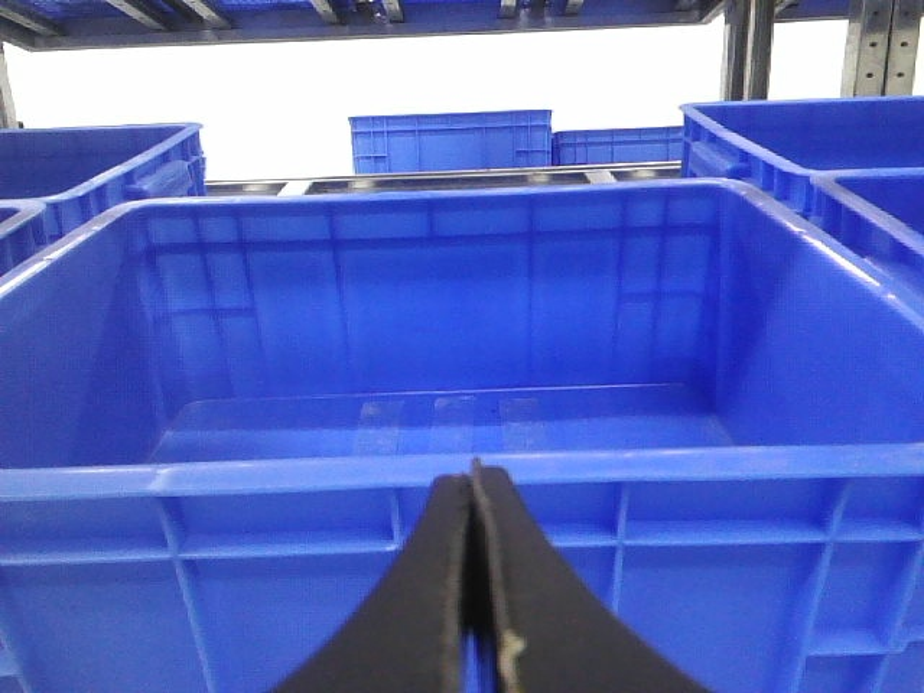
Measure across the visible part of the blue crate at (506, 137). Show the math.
True span ≈ 42.5 cm
Edge pixels: (352, 145), (550, 138)
Apparent span = √((550 − 352)² + (145 − 138)²) = 198 px
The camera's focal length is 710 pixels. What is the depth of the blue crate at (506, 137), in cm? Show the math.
Distance from the camera = focal length × true span / apparent span = 710 × 42.5 / 198 = 152.4 cm
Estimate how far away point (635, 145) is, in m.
1.857
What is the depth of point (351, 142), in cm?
154.3
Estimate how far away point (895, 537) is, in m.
0.215
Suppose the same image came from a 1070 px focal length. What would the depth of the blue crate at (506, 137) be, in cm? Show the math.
Distance from the camera = focal length × true span / apparent span = 1070 × 42.5 / 198 = 229.7 cm
